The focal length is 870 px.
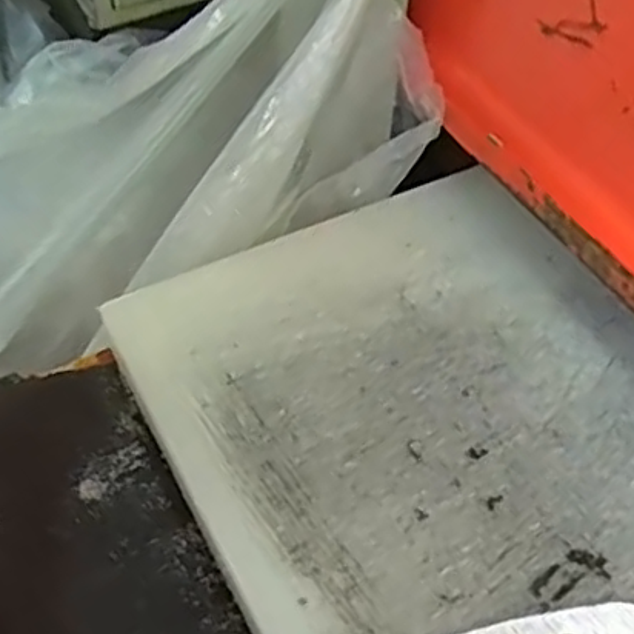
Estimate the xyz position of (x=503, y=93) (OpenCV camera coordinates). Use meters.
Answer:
(0.114, -0.137, 0.559)

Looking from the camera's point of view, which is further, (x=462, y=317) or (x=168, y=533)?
(x=462, y=317)

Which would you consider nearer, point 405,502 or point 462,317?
point 405,502

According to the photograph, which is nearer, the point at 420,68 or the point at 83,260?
the point at 420,68

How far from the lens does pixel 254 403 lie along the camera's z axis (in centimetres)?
50.8

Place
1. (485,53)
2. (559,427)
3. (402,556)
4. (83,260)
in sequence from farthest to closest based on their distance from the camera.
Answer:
(83,260) → (485,53) → (559,427) → (402,556)

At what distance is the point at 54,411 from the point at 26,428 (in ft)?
0.07

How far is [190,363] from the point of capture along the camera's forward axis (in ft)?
1.73

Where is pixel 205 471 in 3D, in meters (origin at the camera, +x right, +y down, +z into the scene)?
(-0.062, 0.086, 0.474)

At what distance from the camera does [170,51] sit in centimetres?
51.6

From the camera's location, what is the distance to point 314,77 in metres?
0.56

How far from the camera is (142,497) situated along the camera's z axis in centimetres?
50.1

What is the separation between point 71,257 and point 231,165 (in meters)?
0.20

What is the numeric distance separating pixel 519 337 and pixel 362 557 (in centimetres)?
17.8

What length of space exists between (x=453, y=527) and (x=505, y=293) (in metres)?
0.17

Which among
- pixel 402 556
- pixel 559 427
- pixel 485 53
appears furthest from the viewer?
pixel 485 53

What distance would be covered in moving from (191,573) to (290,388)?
121mm

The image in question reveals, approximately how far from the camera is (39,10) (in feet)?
4.18

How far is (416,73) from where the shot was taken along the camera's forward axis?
0.59m

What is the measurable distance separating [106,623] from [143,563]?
0.130 feet

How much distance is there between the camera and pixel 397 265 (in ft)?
1.90

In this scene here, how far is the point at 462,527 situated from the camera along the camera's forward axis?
46.5 centimetres

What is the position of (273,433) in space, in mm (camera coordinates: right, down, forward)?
(-26, 67, 498)
